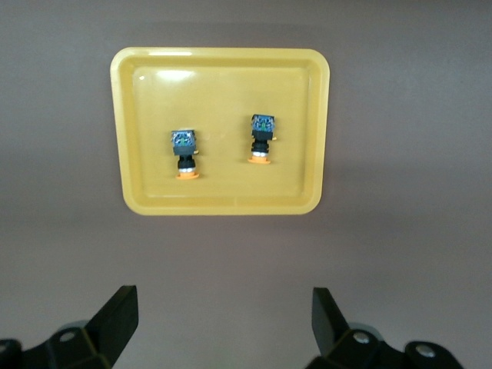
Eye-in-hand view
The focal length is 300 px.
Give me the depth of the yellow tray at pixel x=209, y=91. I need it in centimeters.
Around 48.5 cm.
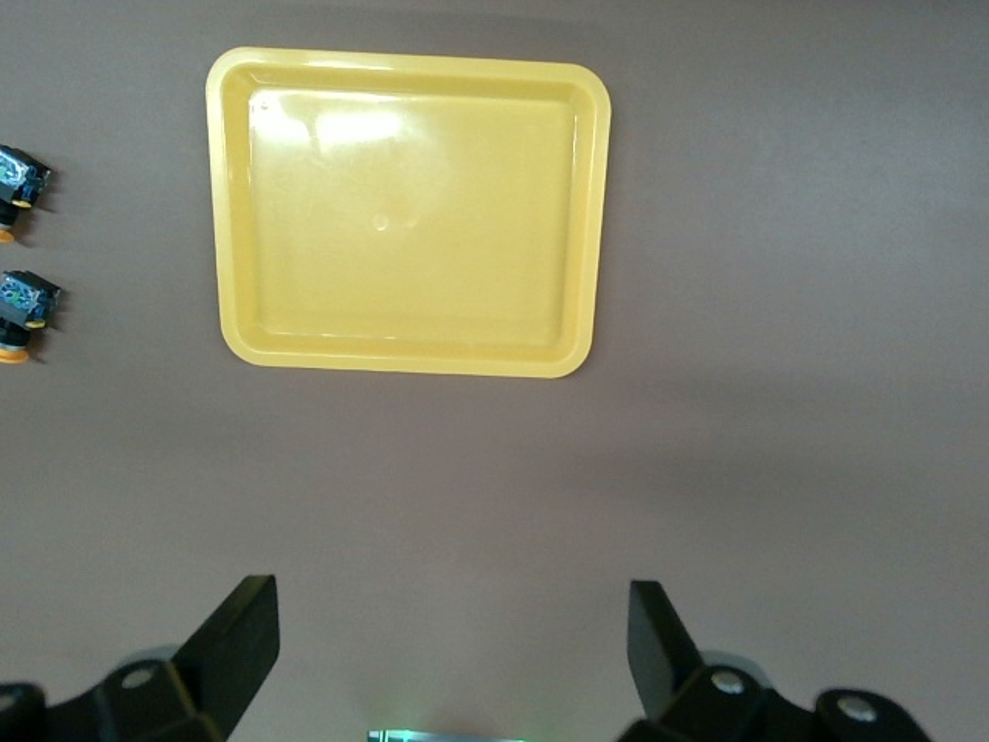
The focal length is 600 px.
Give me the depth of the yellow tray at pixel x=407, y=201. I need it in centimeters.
Around 53.7 cm.
